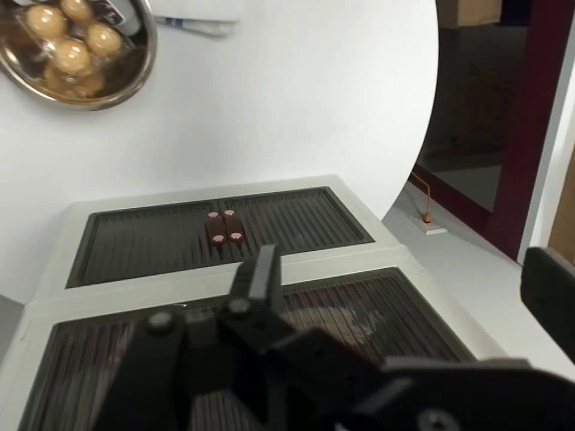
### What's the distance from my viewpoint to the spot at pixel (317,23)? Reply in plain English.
Maybe 692 mm.

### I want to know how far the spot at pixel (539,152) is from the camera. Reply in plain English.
The spot at pixel (539,152) sits about 975 mm away.

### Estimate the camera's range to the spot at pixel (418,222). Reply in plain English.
Depth: 1278 mm.

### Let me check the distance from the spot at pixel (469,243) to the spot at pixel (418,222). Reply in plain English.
167 mm

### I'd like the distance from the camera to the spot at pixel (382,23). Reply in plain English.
717 mm or so.

